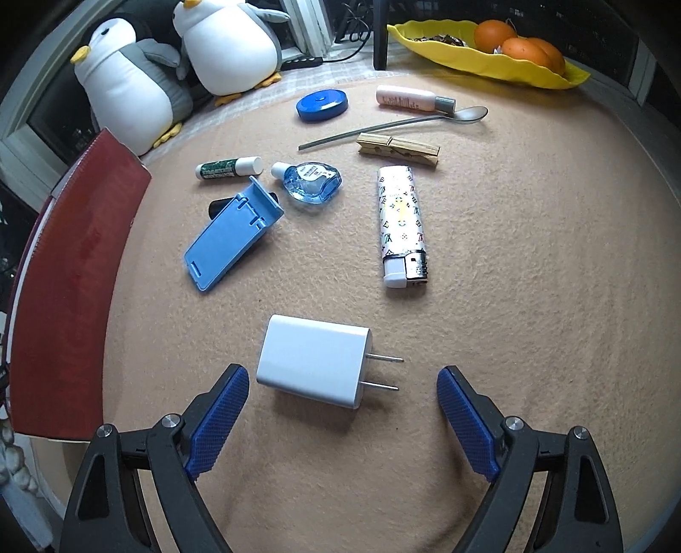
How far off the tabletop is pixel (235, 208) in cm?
Its height is 1.8 cm.

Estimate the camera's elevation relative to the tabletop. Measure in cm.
The camera is at 12.8 cm.

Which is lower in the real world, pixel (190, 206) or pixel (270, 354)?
Pixel (190, 206) is lower.

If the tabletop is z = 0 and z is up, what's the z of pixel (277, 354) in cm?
Its height is 2.3 cm.

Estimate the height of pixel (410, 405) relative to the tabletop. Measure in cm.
Its height is 0.0 cm.

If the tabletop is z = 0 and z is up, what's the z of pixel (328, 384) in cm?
Its height is 2.3 cm.

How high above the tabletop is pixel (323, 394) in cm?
It's 2.2 cm up.

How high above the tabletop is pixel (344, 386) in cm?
Its height is 2.3 cm.

